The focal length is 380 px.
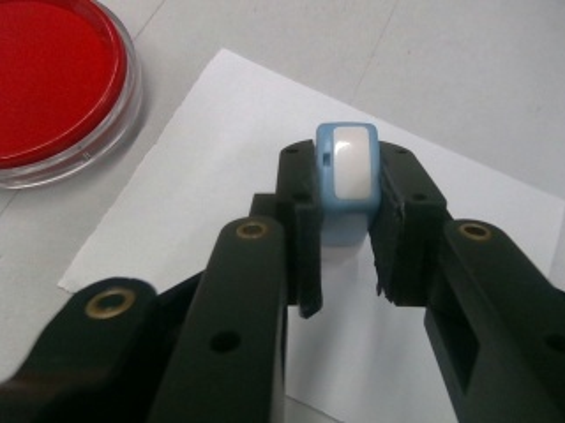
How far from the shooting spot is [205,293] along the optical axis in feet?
0.21

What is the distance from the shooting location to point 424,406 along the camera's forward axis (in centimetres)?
11.6

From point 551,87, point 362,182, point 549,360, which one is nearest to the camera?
point 549,360

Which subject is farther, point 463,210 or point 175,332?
point 463,210

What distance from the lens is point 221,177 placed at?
0.14m

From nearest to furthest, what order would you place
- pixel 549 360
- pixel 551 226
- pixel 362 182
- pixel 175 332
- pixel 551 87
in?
pixel 549 360 < pixel 175 332 < pixel 362 182 < pixel 551 226 < pixel 551 87

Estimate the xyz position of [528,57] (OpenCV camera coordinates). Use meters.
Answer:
(0.111, -0.070, 0.162)

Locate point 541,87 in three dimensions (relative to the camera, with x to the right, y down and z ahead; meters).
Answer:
(0.113, -0.054, 0.157)

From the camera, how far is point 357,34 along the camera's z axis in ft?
0.54

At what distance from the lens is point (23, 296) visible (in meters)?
0.13

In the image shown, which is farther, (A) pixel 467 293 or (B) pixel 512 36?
(B) pixel 512 36

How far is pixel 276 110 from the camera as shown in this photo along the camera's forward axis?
0.495ft

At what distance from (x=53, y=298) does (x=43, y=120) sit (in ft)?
0.19

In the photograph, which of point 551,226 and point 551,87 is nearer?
point 551,226

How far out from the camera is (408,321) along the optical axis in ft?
0.41

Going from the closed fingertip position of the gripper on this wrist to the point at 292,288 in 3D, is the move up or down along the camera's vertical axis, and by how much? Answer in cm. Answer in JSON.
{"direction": "down", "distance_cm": 2.2}

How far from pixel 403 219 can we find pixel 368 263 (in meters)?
0.05

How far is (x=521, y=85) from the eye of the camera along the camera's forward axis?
157 millimetres

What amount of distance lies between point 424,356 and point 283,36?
0.14 meters

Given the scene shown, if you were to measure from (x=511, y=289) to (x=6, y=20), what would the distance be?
0.18 meters

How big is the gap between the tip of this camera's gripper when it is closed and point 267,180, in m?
0.04

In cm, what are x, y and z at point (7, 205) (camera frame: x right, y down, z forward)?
(-9.2, -0.2, 13.7)

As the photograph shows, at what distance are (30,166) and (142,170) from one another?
3.3 centimetres

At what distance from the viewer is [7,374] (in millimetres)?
119

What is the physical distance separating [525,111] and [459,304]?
0.12 metres

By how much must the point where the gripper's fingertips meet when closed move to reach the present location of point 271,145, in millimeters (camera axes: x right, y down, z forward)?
(-18, -20, 39)

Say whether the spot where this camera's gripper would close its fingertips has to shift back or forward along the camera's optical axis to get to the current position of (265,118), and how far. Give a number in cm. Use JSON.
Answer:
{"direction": "forward", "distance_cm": 4.3}
